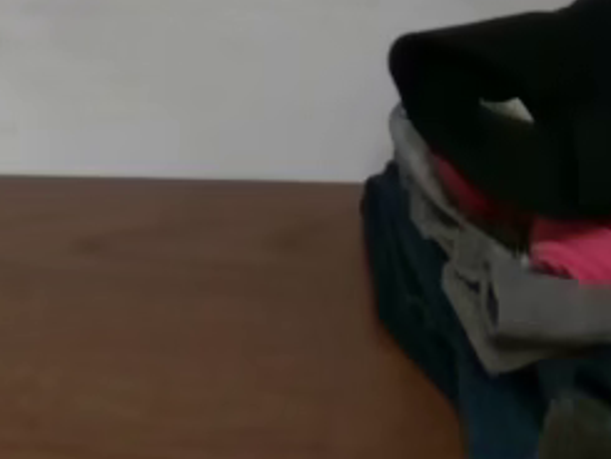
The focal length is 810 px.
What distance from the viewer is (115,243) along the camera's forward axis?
0.56 m

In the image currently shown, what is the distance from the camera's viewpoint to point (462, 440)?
0.42m

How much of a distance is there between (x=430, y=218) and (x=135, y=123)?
259 millimetres

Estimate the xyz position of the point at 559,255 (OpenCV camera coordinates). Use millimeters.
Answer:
(104, 10, 375)

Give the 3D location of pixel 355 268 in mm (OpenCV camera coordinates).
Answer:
(29, 24, 545)

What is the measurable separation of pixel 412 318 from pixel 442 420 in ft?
0.19

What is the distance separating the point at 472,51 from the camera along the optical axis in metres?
0.44

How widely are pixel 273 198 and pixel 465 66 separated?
0.710ft

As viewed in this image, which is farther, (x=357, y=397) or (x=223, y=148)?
(x=223, y=148)

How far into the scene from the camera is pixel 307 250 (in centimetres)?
56.1

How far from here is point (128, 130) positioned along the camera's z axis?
2.039ft

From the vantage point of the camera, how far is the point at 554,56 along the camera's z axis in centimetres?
44.9

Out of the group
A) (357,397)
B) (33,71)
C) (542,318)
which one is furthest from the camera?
(33,71)

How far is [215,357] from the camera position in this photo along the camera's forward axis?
458 millimetres

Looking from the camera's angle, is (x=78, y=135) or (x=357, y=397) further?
(x=78, y=135)

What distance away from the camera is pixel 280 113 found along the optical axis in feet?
2.02

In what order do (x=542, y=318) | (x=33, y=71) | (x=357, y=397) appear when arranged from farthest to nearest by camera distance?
1. (x=33, y=71)
2. (x=357, y=397)
3. (x=542, y=318)

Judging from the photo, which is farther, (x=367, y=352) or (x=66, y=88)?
(x=66, y=88)

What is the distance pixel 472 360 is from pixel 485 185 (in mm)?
82

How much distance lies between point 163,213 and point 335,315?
16.6 centimetres

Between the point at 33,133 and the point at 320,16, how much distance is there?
0.24m

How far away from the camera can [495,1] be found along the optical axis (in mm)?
581

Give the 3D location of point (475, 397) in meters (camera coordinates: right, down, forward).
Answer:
(0.074, 0.076, 0.403)
